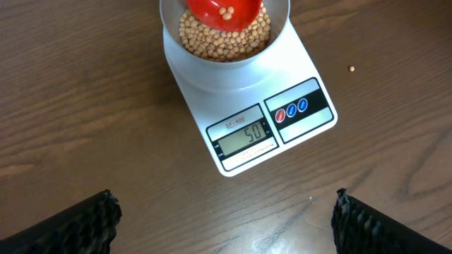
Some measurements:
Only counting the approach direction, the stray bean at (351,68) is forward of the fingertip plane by 0.221 meters.
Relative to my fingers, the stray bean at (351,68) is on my right.
